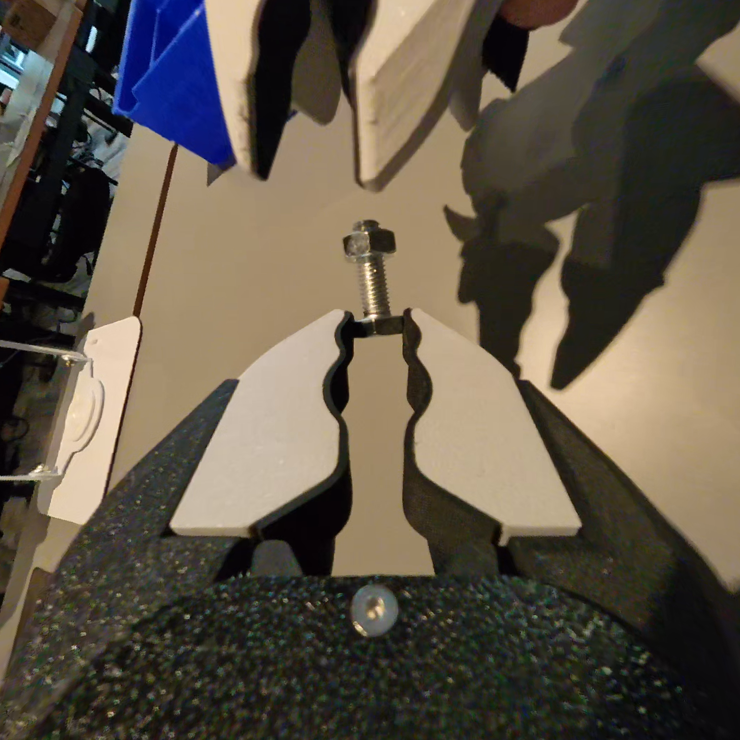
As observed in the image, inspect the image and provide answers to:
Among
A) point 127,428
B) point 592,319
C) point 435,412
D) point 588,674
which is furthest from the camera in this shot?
point 127,428

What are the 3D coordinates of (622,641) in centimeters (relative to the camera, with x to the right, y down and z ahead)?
(3.2, 3.4, 4.9)

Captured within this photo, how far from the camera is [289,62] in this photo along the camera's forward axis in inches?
3.81

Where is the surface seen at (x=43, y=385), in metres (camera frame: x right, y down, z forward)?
(-2.387, 0.096, 2.906)

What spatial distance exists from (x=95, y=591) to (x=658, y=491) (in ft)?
0.607

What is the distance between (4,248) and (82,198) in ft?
1.927

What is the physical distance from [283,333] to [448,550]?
0.832ft

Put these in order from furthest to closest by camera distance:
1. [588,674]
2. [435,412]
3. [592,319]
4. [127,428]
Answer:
[127,428], [592,319], [435,412], [588,674]

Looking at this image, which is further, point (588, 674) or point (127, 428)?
point (127, 428)

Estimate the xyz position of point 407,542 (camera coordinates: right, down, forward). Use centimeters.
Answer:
(2.0, 9.2, 21.3)

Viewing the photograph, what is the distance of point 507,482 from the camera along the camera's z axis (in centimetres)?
7.2

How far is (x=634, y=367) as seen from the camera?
168mm

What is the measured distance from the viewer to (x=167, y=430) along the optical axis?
0.370 m

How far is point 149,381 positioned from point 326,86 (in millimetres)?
369

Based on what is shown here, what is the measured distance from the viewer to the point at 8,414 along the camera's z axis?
1.736m

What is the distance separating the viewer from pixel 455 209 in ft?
0.785

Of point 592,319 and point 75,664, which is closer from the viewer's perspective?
point 75,664

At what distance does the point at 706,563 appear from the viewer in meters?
0.144

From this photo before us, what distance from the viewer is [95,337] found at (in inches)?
19.94

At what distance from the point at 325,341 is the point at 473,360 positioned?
42 mm

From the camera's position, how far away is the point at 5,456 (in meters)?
1.806
